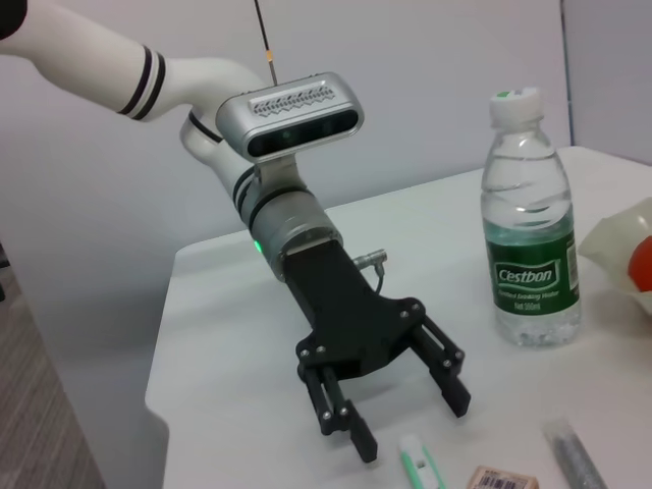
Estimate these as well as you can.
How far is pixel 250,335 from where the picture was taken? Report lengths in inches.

21.8

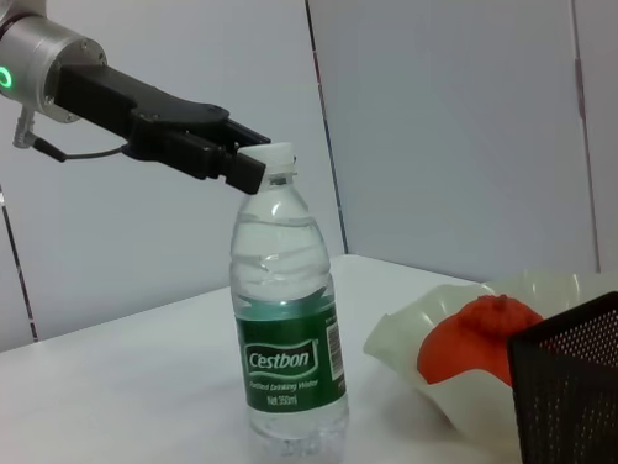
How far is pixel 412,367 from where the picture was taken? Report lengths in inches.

19.4

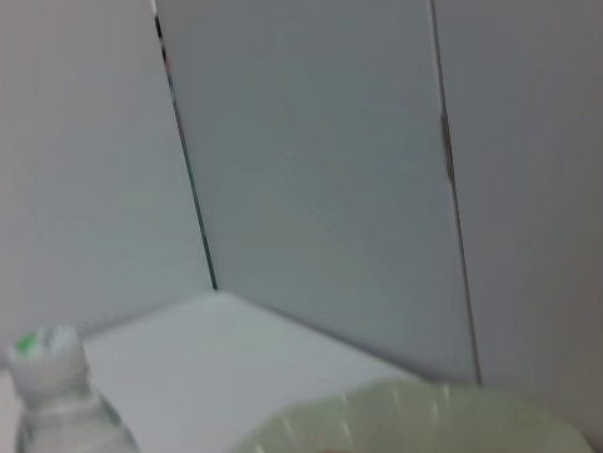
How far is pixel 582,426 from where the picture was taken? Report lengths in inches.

19.2

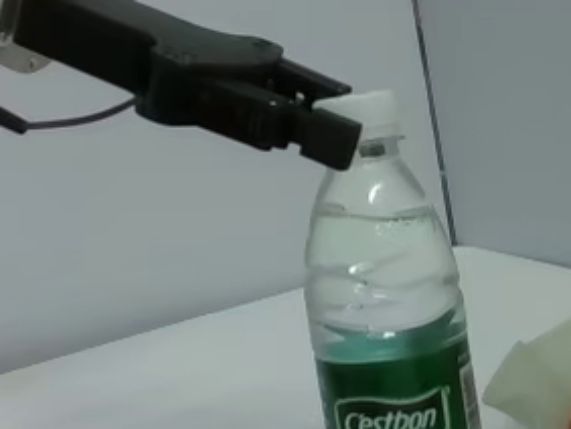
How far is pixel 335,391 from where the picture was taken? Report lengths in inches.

17.5

